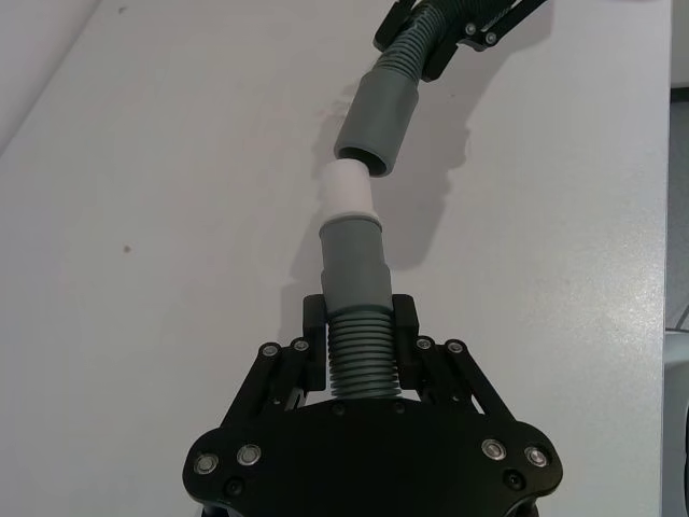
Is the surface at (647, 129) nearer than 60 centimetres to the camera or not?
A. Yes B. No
A. Yes
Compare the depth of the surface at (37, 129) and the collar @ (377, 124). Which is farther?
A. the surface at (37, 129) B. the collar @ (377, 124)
A. the surface at (37, 129)
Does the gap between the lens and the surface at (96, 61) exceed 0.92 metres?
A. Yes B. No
B. No
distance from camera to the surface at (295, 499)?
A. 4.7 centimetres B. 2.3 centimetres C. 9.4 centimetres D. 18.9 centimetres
C. 9.4 centimetres
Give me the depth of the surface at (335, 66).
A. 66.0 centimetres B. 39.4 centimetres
B. 39.4 centimetres
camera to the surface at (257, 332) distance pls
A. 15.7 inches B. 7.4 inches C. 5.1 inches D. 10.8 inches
D. 10.8 inches
